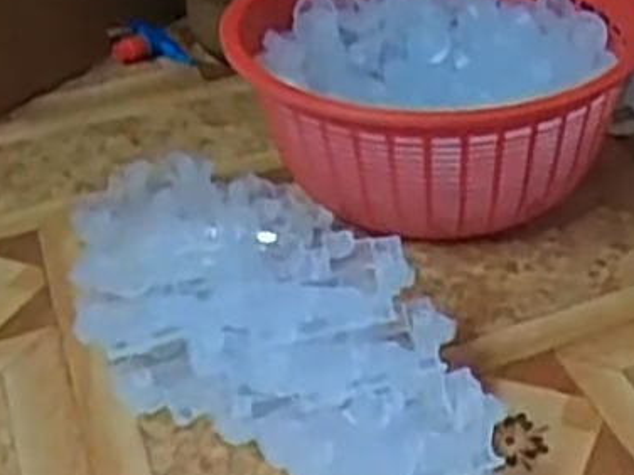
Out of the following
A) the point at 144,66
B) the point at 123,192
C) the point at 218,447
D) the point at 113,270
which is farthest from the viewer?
the point at 144,66

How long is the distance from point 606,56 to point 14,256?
0.949 feet

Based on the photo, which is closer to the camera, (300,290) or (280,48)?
(300,290)

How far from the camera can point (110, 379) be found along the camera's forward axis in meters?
0.46

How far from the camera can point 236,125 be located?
655mm

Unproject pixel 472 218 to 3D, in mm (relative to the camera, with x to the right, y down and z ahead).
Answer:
(69, -9, 534)

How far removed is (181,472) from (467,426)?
10.6 cm

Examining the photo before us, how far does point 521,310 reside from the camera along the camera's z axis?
0.50 meters

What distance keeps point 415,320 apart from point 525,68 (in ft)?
0.65

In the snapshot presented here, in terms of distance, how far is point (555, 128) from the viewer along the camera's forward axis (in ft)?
1.65

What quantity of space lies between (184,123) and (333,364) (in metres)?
0.28

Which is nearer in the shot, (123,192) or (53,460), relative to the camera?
(53,460)

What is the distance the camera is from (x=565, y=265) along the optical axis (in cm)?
52.4

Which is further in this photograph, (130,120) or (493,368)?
(130,120)

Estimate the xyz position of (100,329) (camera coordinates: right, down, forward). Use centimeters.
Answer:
(-8.1, 3.5, 46.9)

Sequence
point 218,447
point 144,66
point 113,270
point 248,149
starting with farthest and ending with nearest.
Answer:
point 144,66 > point 248,149 > point 113,270 > point 218,447

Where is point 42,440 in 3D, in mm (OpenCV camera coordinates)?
(-97, 73, 445)

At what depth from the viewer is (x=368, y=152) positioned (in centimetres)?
50.3

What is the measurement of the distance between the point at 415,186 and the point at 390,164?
0.056 feet

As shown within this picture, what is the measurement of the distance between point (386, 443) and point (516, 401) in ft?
0.28

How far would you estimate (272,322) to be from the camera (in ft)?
1.42

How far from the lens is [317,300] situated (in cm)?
43.1

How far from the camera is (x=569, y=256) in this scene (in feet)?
1.73
